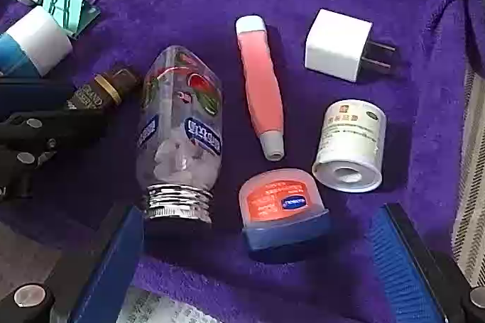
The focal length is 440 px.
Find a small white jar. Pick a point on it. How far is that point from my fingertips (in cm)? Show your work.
Where the fingertips would meet: at (261, 219), depth ≈ 12.9 cm
Small white jar: at (348, 145), depth ≈ 17.2 cm
Forward = object depth - fingertip depth = 17.2 - 12.9 = 4.3 cm
Right of the fingertips ≈ 3.5 cm
Down from the fingertips ≈ -1.8 cm
Total distance = √(forward² + right² + down²) = √(4.3² + 3.5² + (-1.8)²) = 5.8 cm
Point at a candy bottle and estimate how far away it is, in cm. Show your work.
Position in the image: (181, 127)
Edges: (139, 131), (222, 140)
Apparent span = √((222 - 139)² + (140 - 131)²) = 83 px
Physical span ≈ 3.6 cm
Depth = focal length · physical span / apparent span = 440 · 3.6 / 83 = 19.1 cm
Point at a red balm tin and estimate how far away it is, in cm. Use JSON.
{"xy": [285, 204], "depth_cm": 16.8}
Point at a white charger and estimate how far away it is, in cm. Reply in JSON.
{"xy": [340, 45], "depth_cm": 20.8}
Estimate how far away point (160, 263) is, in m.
0.144
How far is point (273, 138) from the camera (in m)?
0.197
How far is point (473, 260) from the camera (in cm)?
17.0
